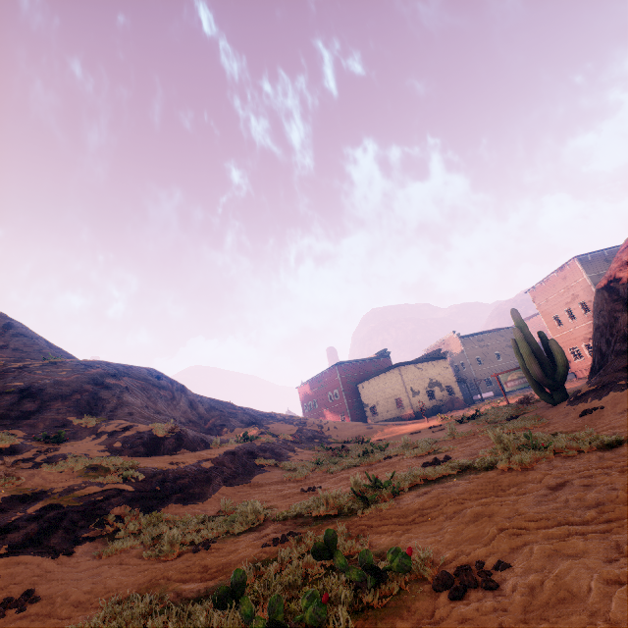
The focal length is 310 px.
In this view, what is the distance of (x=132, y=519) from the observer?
7.25 metres

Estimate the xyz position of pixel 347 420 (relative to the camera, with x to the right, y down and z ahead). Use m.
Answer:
(5.33, 16.75, 49.41)

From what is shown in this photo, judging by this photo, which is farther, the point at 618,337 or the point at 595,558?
the point at 618,337

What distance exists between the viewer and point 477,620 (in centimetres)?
195

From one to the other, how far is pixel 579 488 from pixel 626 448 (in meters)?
1.93

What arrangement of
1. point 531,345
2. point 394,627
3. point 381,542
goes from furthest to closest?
point 531,345 > point 381,542 > point 394,627

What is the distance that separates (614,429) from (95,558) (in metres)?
10.2

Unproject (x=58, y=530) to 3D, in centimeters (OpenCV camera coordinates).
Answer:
(-519, 439, 637)

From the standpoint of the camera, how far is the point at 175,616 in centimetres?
301

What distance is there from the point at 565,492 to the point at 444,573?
226cm

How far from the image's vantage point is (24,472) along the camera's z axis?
8.76 meters

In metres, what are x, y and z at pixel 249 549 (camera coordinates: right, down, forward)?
(-0.95, 3.48, 4.64)

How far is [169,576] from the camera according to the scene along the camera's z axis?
4383 millimetres

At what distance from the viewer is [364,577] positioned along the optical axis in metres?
2.62

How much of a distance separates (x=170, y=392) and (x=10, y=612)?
2306 cm

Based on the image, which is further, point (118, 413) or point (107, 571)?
point (118, 413)

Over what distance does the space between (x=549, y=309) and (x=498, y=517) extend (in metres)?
40.9

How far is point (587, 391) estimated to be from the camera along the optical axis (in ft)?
32.9

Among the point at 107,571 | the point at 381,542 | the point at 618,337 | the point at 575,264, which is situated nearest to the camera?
the point at 381,542

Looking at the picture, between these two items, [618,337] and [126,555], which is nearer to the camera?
[126,555]

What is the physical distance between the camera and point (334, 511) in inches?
211

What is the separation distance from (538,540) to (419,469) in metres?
4.09

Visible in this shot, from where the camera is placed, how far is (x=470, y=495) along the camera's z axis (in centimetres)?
453
